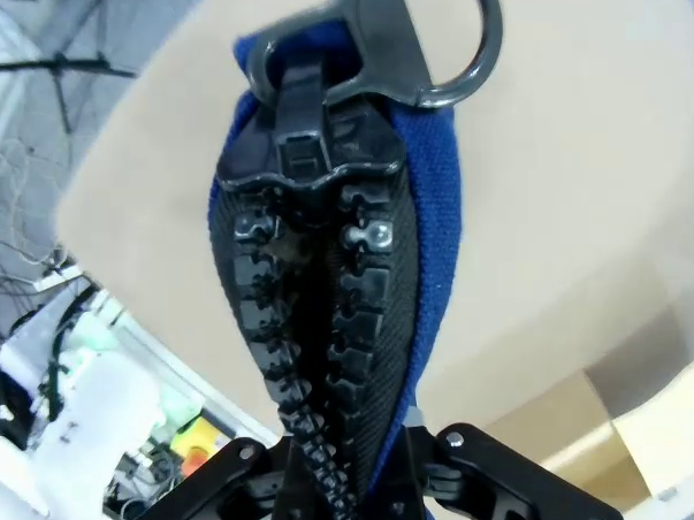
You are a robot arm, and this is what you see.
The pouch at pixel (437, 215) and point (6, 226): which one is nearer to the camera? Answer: The pouch at pixel (437, 215) sits closer.
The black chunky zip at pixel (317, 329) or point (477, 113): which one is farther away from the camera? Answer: That would be point (477, 113).
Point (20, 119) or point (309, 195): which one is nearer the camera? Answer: Point (309, 195) is nearer.
